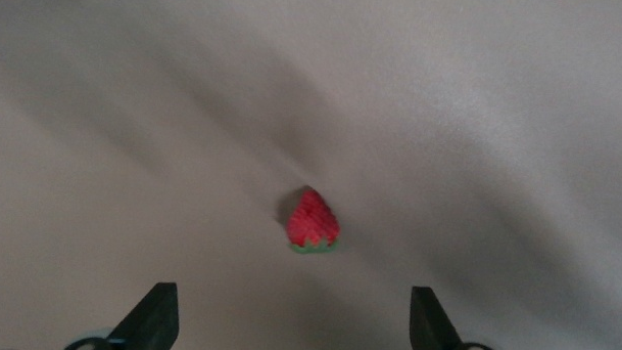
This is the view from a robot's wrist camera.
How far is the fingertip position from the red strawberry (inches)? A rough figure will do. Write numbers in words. three inches
